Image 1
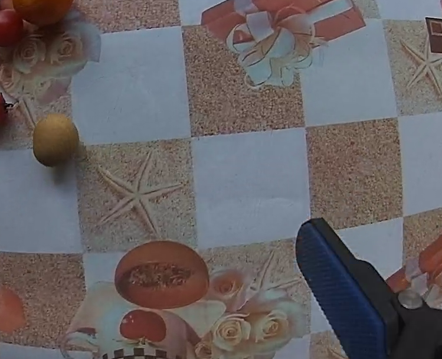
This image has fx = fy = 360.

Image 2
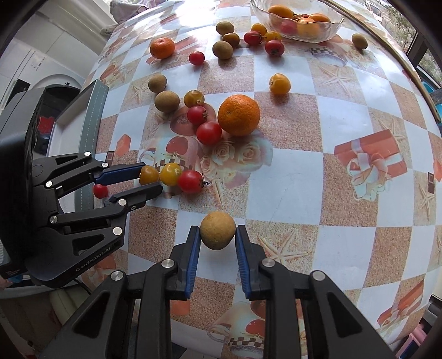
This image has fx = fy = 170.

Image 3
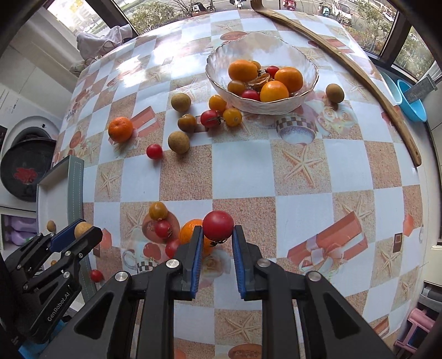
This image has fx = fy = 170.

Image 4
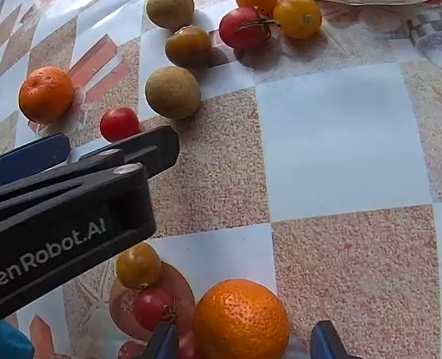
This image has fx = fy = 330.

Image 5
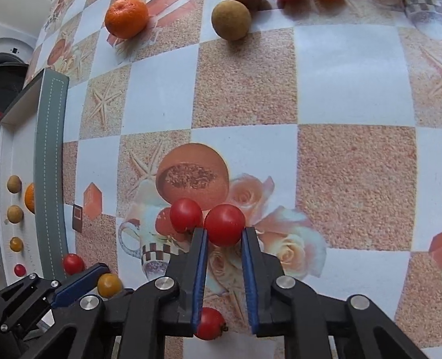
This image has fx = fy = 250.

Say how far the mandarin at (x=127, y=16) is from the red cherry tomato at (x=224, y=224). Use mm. Measured in 3D, the distance from the mandarin at (x=127, y=16) to the red cherry tomato at (x=224, y=224) is 172 mm.
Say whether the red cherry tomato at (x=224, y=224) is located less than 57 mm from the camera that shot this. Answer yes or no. No
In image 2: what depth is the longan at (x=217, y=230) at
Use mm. The estimated depth of the longan at (x=217, y=230) from the camera is 105 mm.
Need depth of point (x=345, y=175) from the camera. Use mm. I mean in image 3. The camera sees point (x=345, y=175) at a depth of 151 mm.
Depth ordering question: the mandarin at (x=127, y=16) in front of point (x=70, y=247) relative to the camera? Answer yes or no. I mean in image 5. Yes
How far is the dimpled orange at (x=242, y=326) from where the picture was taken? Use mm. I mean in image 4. The z-distance from the camera to the dimpled orange at (x=242, y=326) is 95 mm.
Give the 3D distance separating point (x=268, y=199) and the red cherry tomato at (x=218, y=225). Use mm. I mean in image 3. In the real scene, point (x=268, y=199) and the red cherry tomato at (x=218, y=225) are separated by 78 mm, point to point.
